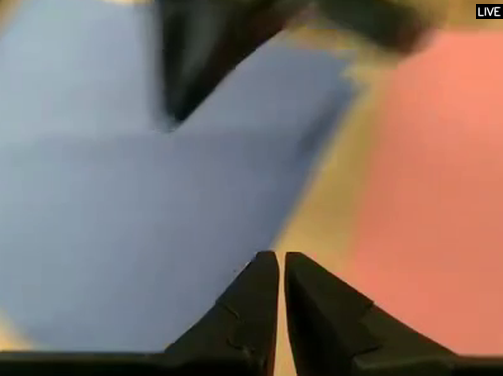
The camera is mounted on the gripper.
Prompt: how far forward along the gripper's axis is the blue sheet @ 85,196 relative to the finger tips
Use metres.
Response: About 0.162m

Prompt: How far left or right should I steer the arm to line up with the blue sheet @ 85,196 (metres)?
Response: 0.113m left

